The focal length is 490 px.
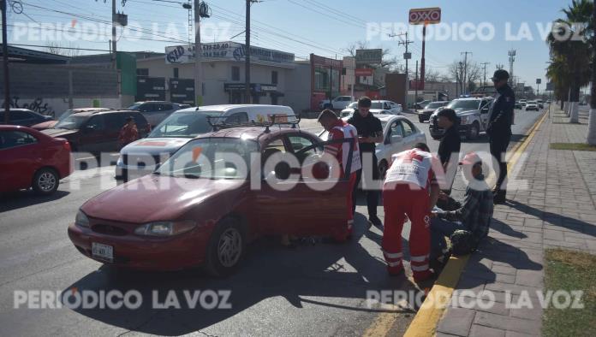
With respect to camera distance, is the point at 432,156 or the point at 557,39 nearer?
the point at 432,156

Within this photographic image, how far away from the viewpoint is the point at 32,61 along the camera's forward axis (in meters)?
32.0

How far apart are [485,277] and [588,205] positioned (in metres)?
4.34

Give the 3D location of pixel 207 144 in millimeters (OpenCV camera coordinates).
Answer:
(-1149, -299, 6191)

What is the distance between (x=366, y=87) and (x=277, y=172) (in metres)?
66.6

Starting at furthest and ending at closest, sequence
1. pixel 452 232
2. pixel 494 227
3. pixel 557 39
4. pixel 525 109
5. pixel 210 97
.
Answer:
pixel 525 109 > pixel 210 97 > pixel 557 39 > pixel 494 227 > pixel 452 232

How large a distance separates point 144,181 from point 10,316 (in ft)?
6.44

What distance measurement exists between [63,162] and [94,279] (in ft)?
19.0

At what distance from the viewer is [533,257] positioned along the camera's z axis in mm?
5371

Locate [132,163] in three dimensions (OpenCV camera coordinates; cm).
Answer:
(-347, -10, 1019)

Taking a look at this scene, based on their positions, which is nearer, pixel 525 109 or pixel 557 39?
pixel 557 39

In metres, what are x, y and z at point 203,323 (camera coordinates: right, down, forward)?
(-0.80, 1.32, 4.14)

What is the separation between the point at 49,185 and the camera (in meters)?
9.69

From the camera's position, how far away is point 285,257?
5863 mm

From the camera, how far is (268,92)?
1884 inches

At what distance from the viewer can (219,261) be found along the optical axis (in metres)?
5.01

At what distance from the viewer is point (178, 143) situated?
34.8 feet

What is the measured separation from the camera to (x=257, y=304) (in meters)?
4.51

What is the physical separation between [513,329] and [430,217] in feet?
5.62

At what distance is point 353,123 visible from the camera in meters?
7.54

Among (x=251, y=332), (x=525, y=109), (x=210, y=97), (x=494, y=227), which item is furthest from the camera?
(x=525, y=109)

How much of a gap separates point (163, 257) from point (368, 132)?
13.0 ft

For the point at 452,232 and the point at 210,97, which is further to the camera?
the point at 210,97
